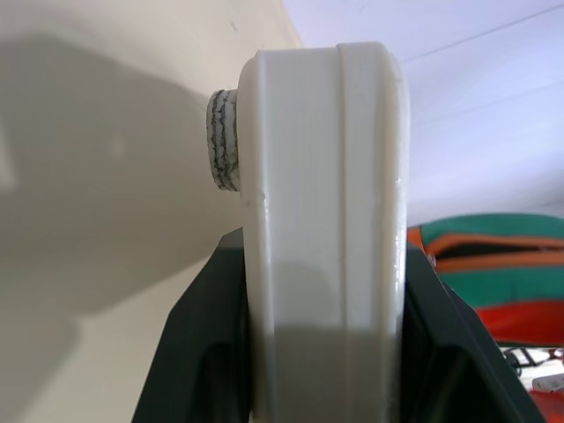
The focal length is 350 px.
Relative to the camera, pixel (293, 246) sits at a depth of 60 mm.
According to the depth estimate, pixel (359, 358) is 60 mm from the camera.
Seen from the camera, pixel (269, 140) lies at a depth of 60 mm.
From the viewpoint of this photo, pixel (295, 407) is 62 mm away.
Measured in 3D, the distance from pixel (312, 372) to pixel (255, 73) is 54 mm.
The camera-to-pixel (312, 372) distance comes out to 61 mm.
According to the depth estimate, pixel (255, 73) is 62 mm from the camera.
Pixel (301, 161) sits 60 mm from the camera.
